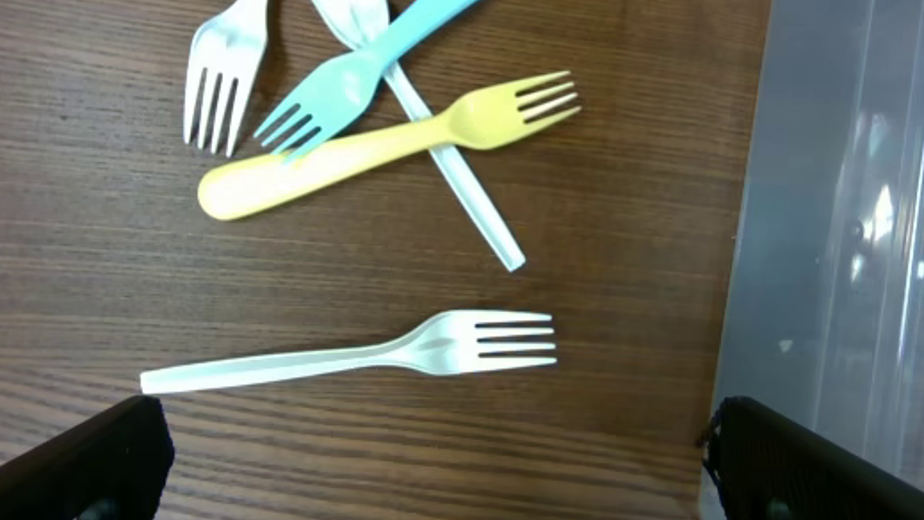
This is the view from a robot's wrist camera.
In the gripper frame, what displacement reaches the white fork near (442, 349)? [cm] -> 0.1 cm left; 8.2 cm down; 12.2 cm forward
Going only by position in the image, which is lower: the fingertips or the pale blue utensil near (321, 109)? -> The fingertips
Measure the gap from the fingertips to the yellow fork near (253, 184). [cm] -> Approximately 16.5 cm
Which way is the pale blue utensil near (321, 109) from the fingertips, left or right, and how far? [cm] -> 4.9 cm left
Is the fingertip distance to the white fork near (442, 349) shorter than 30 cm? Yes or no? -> Yes
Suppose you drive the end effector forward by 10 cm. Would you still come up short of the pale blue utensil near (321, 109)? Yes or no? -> Yes
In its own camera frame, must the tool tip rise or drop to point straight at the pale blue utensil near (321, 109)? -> Up
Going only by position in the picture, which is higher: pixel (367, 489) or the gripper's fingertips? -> The gripper's fingertips
